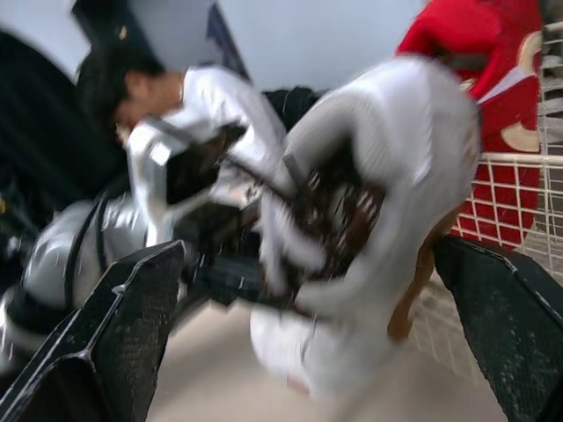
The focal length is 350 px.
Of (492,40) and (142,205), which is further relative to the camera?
(142,205)

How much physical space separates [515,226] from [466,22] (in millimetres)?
112

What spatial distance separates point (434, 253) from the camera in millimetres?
89

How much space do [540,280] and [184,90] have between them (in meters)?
0.972

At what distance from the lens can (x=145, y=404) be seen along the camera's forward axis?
2.82 inches

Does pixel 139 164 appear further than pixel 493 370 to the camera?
Yes

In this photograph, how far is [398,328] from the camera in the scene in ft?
0.401

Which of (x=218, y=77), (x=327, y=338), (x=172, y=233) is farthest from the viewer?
(x=218, y=77)

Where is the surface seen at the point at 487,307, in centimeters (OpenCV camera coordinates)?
(4.7, 2.1, 7.6)

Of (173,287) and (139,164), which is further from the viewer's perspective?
(139,164)

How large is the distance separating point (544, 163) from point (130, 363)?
0.575 ft

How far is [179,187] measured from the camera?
0.192 meters

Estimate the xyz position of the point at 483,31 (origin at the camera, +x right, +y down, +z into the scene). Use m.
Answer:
(0.087, -0.078, 0.144)

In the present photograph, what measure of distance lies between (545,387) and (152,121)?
0.184 meters

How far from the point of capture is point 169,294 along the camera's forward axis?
87mm

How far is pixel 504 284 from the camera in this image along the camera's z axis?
7.1 centimetres

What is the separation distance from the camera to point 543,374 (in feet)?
0.200

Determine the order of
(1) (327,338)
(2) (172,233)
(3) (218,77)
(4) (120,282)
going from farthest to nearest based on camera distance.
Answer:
(3) (218,77), (2) (172,233), (1) (327,338), (4) (120,282)

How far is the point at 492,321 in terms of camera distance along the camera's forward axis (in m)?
0.075

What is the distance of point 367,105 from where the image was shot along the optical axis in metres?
0.079

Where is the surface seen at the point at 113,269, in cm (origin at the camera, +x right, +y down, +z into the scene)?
(-3.6, 1.2, 7.3)

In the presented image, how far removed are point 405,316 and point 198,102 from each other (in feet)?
2.960
